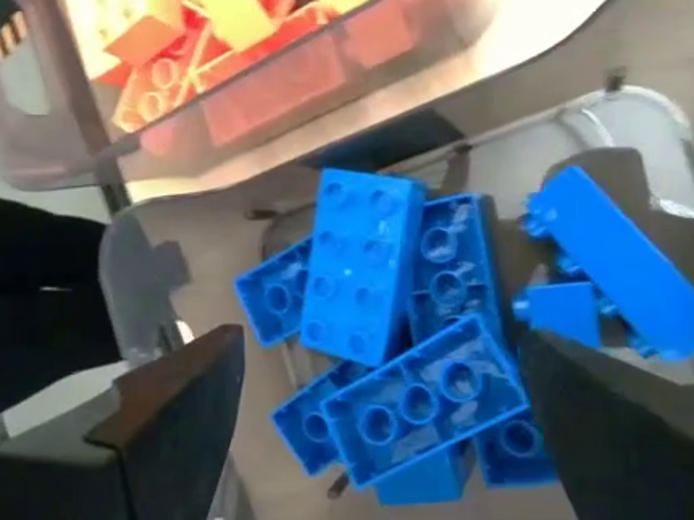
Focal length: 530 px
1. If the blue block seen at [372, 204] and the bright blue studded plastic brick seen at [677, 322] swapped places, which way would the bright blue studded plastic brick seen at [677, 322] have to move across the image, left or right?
Left.
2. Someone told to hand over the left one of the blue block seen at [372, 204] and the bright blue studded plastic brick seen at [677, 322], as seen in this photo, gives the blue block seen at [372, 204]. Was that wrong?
No.
